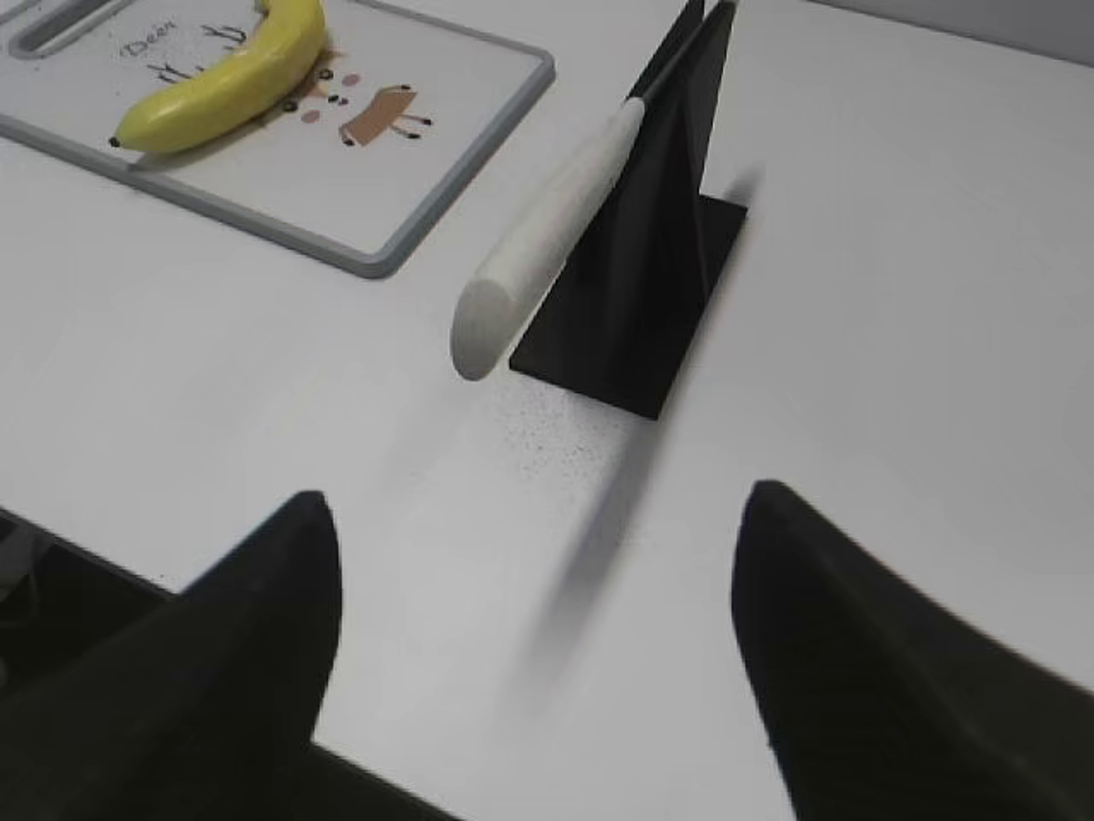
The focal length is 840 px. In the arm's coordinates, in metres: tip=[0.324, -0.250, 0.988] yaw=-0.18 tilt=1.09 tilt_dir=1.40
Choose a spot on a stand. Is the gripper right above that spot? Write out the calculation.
Stand: at (640, 257)
Where the gripper would land: below the image
Offset right in the image ≈ 0.045 m
Offset up in the image ≈ 0.218 m
Image right, in the arm's axes = (cos(yaw), sin(yaw)) = (cos(-0.18), sin(-0.18)) = (0.984, -0.179)
Image up, in the arm's axes = (-sin(yaw), cos(yaw)) = (0.179, 0.984)
Move = offset right * image right + offset up * image up = 0.045 * (0.984, -0.179) + 0.218 * (0.179, 0.984) = (0.083, 0.206) m
Goal = tip + move = (0.324, -0.250) + (0.083, 0.206) = (0.407, -0.044) m
Distance to move = sqrt(0.083^2 + 0.206^2) = 0.222 m
Lined up (within 0.02 m)? 0.222 >= 0.02, so no
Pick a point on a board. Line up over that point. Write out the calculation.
Board: at (445, 171)
Where the gripper would land: below the image
Offset right in the image ≈ -0.054 m
Offset up in the image ≈ 0.346 m
Image right, in the arm's axes = (cos(yaw), sin(yaw)) = (cos(-0.18), sin(-0.18)) = (0.984, -0.179)
Image up, in the arm's axes = (-sin(yaw), cos(yaw)) = (0.179, 0.984)
Move = offset right * image right + offset up * image up = -0.054 * (0.984, -0.179) + 0.346 * (0.179, 0.984) = (0.009, 0.350) m
Goal = tip + move = (0.324, -0.250) + (0.009, 0.350) = (0.333, 0.100) m
Distance to move = sqrt(0.009^2 + 0.350^2) = 0.350 m
Already lined up (within 0.02 m)? 0.350 >= 0.02, so no
